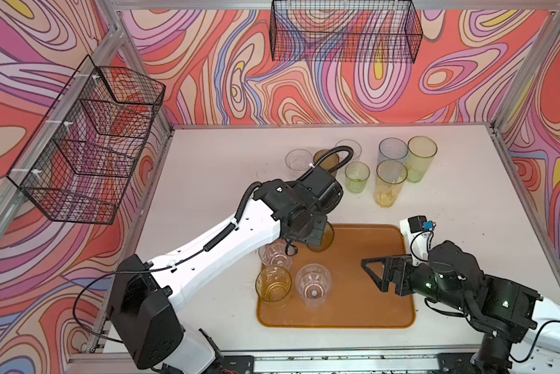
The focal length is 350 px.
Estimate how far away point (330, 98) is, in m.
1.189
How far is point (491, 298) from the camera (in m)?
0.554
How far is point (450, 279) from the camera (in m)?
0.546
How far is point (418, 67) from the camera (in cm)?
110.4
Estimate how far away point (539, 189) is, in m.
1.055
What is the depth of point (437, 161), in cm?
100.1
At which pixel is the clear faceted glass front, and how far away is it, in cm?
(314, 280), 86.1 cm
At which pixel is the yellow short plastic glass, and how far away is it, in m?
(273, 285), 0.872 m
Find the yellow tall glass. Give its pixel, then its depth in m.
(390, 182), 0.909 m
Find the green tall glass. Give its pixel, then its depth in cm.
(422, 150), 98.8 cm
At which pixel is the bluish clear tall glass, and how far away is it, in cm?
(391, 147), 101.7 cm
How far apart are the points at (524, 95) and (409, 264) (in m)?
0.803
